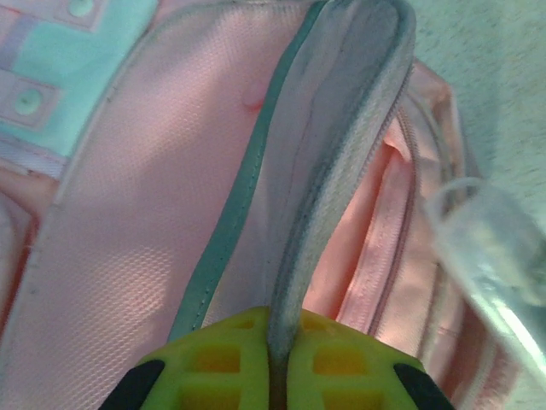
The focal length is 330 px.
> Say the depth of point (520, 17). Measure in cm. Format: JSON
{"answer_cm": 28.9}
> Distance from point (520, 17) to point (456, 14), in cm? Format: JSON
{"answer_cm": 5.9}
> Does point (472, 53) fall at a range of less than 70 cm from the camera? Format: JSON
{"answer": true}
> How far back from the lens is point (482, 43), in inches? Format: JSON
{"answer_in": 11.1}
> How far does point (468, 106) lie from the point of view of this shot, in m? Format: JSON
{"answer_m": 0.271}
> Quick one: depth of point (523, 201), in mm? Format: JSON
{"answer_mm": 260}
